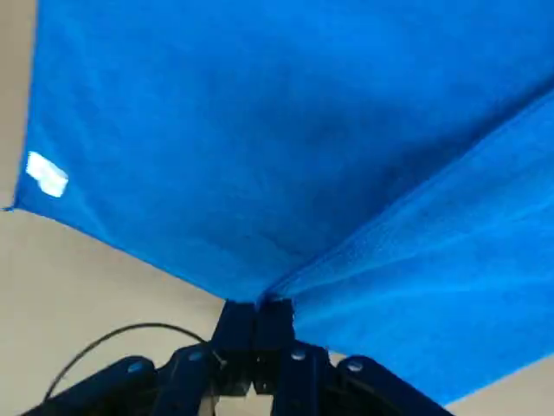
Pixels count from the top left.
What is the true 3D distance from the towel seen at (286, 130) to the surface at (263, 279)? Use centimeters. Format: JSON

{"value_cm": 12.9}

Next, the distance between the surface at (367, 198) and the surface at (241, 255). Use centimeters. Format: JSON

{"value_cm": 11.1}

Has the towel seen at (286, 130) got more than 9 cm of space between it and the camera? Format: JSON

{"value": true}

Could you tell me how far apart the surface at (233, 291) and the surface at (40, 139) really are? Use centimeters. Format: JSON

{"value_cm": 19.2}

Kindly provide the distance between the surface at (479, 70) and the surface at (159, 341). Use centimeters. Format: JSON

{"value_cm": 35.5}

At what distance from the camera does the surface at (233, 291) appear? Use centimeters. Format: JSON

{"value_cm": 29.6}

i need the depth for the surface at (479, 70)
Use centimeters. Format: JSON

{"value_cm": 19.0}

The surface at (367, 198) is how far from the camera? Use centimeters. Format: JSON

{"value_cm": 23.6}

